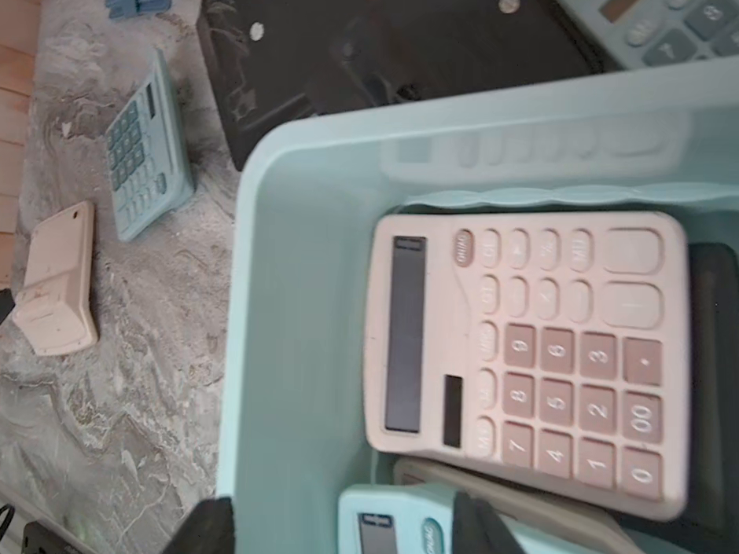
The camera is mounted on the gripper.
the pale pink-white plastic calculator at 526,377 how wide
About 0.148 metres, judging by the image.
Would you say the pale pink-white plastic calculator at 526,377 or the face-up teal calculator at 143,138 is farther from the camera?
Farther: the face-up teal calculator
